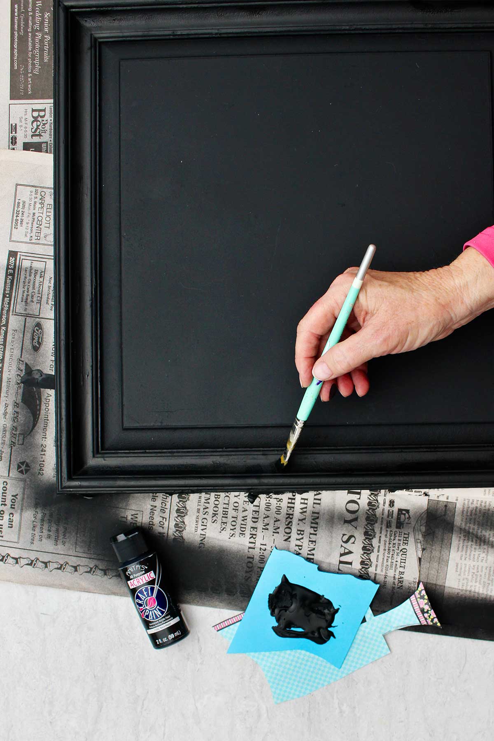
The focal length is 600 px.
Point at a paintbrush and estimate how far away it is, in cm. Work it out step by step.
Pixel: (331, 342)
Endpoints: (280, 469), (373, 244)
Size in the image = √((373 − 280)² + (469 − 244)²) = 243 px
Real size ≈ 18.2 cm
Depth = focal length × real size ÷ size in the image = 600 × 18.2 ÷ 243 = 44.9 cm
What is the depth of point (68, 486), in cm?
49.5
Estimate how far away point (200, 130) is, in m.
0.501
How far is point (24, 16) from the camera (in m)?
0.596
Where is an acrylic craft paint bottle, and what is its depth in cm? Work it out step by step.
Pixel: (149, 590)
Endpoints: (124, 533), (173, 643)
Size in the image = √((173 − 124)² + (643 − 533)²) = 120 px
Real size ≈ 11.0 cm
Depth = focal length × real size ÷ size in the image = 600 × 11.0 ÷ 120 = 55.0 cm
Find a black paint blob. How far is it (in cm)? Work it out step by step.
Pixel: (301, 613)
Endpoints: (269, 594), (335, 636)
Size in the image = √((335 − 269)² + (636 − 594)²) = 78 px
Real size ≈ 7.1 cm
Depth = focal length × real size ÷ size in the image = 600 × 7.1 ÷ 78 = 54.6 cm
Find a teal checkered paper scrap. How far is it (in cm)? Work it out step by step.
Pixel: (318, 670)
Endpoints: (266, 678), (418, 622)
Size in the image = √((418 − 266)² + (678 − 622)²) = 162 px
Real size ≈ 15.0 cm
Depth = focal length × real size ÷ size in the image = 600 × 15.0 ÷ 162 = 55.6 cm
